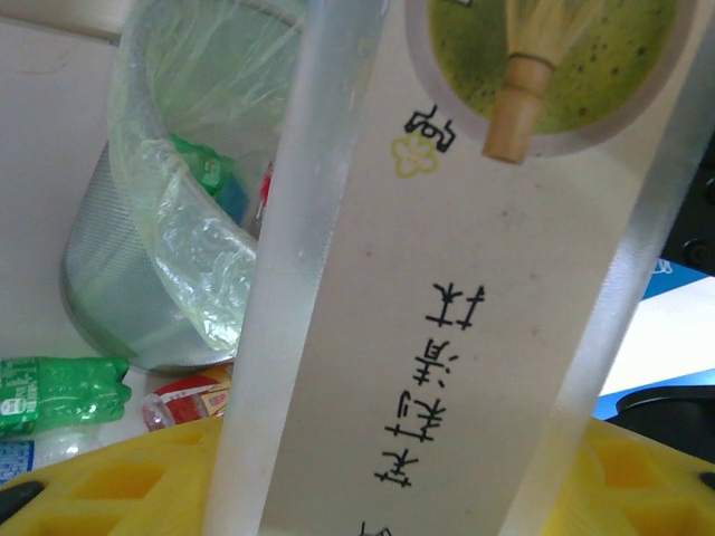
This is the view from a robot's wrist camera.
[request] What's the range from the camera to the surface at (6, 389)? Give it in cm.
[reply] 31.3 cm
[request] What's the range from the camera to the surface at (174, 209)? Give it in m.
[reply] 0.226 m
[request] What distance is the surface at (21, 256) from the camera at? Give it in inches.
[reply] 16.1 in
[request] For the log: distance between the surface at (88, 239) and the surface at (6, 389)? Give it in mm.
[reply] 121 mm
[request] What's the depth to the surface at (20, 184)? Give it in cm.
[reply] 43.7 cm
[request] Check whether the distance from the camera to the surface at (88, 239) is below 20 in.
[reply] Yes
